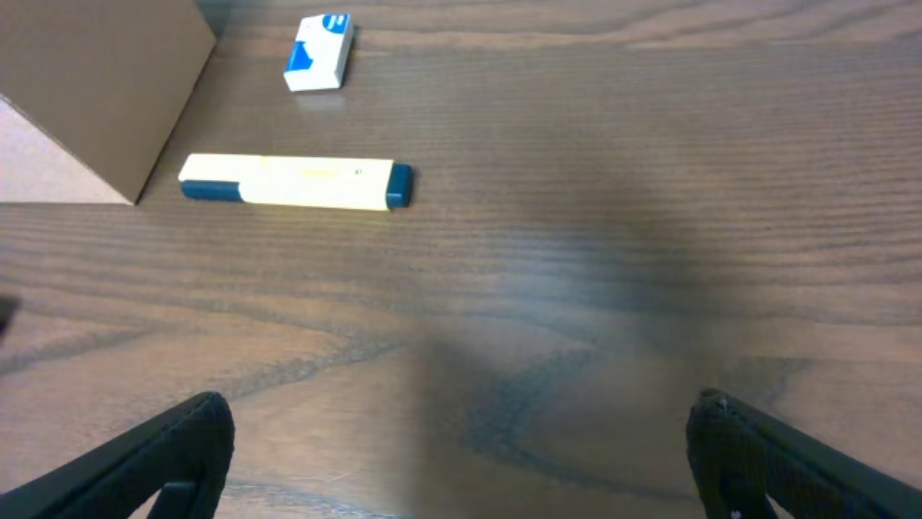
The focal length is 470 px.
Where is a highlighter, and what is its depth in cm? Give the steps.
Pixel: (366, 185)
Edge pixels: (179, 178), (412, 185)
Size in the image = √((412 − 179)² + (185 − 178)²) = 233 px
True size ≈ 11.9 cm
Depth = focal length × true size / size in the image = 470 × 11.9 / 233 = 24.0 cm
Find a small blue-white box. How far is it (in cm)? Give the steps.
Pixel: (319, 58)
Edge pixels: (294, 45), (345, 58)
Size in the image = √((345 − 294)² + (58 − 45)²) = 53 px
True size ≈ 3.2 cm
Depth = focal length × true size / size in the image = 470 × 3.2 / 53 = 28.4 cm
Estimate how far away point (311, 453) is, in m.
0.177
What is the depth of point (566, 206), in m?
0.220
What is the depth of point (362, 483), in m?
0.170
